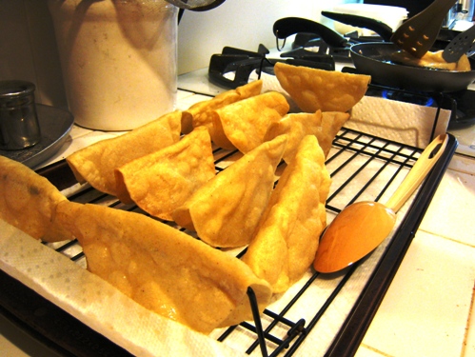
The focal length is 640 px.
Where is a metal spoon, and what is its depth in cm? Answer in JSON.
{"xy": [370, 218], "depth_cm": 56.5}
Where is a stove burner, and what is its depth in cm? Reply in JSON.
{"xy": [258, 64], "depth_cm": 94.3}
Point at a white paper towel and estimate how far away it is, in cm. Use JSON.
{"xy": [385, 116], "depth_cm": 77.8}
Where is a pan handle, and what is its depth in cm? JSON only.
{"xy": [307, 28], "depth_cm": 105.0}
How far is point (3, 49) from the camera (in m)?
0.709
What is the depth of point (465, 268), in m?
0.569
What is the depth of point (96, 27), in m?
0.682
